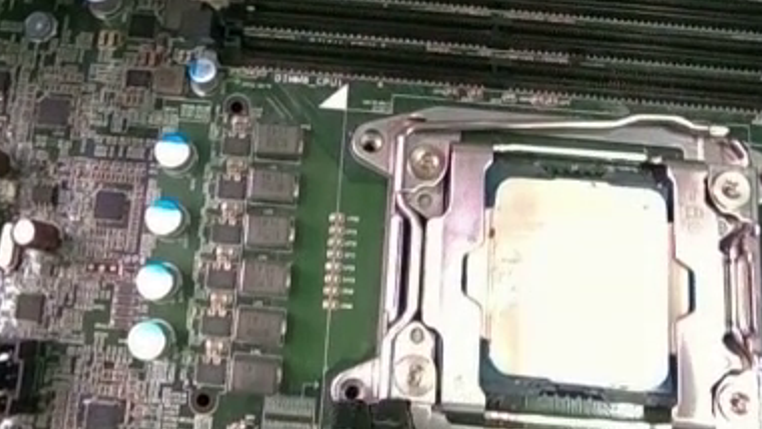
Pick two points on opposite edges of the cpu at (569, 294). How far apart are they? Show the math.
True size ≈ 4.4 cm
Endpoints: (569, 177), (569, 383)
Apparent size = 383 - 177 = 206 px
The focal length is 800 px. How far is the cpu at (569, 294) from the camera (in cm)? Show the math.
Distance from the camera = focal length * true size / apparent size = 800 * 4.4 / 206 = 17.1 cm
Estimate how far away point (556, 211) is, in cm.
17.6
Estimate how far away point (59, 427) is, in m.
0.172
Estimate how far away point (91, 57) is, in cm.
19.2
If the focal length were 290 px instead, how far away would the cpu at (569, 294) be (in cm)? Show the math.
Distance from the camera = focal length * true size / apparent size = 290 * 4.4 / 206 = 6.2 cm
